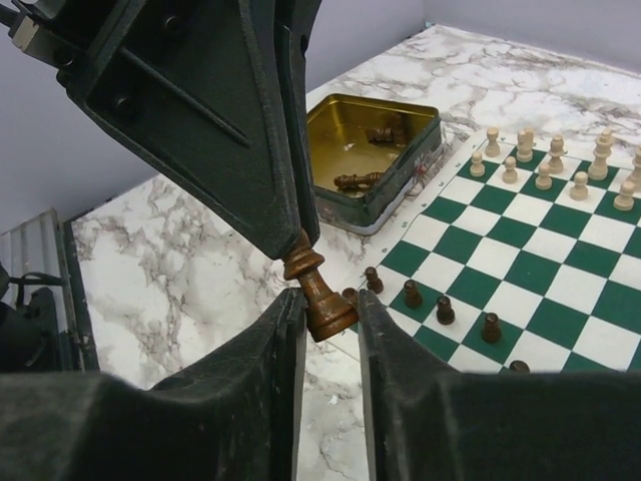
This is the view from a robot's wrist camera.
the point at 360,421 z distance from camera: 0.333 meters
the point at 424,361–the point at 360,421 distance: 0.275 meters
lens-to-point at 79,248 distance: 0.610 meters
